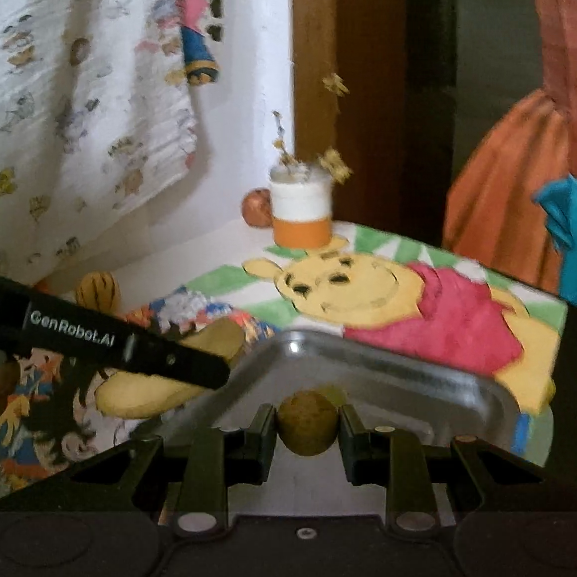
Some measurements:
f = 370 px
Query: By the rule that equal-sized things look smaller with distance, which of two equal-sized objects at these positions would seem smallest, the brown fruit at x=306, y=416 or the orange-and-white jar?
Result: the orange-and-white jar
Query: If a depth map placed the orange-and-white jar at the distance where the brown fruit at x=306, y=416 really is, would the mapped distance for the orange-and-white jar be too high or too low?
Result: too low
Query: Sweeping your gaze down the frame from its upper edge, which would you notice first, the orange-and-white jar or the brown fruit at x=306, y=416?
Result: the orange-and-white jar
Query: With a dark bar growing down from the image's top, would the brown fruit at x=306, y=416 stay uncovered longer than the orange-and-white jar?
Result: yes
